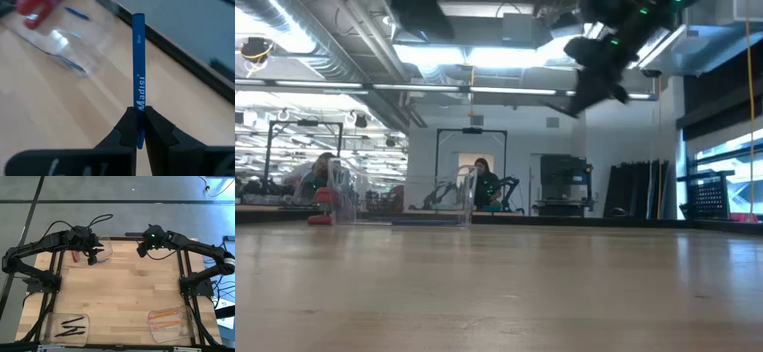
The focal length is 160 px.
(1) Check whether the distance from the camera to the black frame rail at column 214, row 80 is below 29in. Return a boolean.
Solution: True
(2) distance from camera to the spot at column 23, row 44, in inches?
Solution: 17.5in.
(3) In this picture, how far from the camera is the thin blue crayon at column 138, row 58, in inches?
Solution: 3.9in.
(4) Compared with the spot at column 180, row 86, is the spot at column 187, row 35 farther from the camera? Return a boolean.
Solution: True
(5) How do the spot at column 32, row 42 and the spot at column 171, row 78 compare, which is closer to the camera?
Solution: The spot at column 171, row 78.
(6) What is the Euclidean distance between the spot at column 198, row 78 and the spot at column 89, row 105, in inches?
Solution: 9.1in.
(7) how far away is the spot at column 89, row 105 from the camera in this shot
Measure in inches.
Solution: 13.3in.
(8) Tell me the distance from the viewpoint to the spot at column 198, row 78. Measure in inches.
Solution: 12.4in.
